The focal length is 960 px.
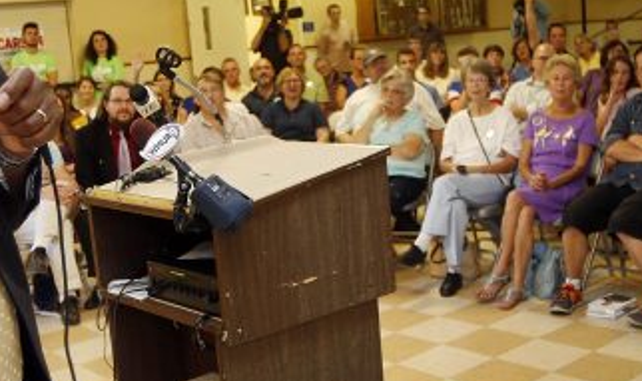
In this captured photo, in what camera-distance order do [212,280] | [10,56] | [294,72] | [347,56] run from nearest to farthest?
[212,280] → [294,72] → [10,56] → [347,56]

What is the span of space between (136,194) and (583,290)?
125 inches

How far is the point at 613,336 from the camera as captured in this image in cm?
427

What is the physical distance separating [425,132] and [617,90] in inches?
45.9

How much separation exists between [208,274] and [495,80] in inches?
172

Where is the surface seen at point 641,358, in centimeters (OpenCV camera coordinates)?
(134, 70, 397)

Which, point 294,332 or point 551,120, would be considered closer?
point 294,332

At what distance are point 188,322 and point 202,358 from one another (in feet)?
1.81

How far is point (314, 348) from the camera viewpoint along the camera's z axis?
85.5 inches

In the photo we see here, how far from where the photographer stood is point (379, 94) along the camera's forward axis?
6.45 meters

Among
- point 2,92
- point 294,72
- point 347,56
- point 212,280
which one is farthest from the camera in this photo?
point 347,56

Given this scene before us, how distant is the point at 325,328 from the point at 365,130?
397 centimetres

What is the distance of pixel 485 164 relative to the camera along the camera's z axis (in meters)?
5.36

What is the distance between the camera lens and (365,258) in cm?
222

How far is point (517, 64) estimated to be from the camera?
8563 millimetres

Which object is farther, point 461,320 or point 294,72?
point 294,72

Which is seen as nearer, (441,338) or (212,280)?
(212,280)

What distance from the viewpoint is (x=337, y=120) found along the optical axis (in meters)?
6.69

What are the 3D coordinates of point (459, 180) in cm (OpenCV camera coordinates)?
(76, -5, 529)

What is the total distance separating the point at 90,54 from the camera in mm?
9515

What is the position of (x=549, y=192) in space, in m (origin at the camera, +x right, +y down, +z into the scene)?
(1.18, 0.01, 4.97)

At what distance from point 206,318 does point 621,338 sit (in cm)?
276

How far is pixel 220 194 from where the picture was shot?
185 centimetres
